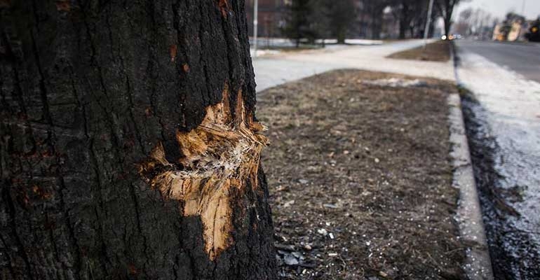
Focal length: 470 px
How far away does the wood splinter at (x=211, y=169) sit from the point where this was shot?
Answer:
roughly 0.933 m
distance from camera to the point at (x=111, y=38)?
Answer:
roughly 0.881 m
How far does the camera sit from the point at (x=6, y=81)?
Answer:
roughly 0.868 m
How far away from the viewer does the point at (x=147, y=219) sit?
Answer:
roughly 0.931 m
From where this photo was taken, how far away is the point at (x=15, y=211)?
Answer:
roughly 0.902 m
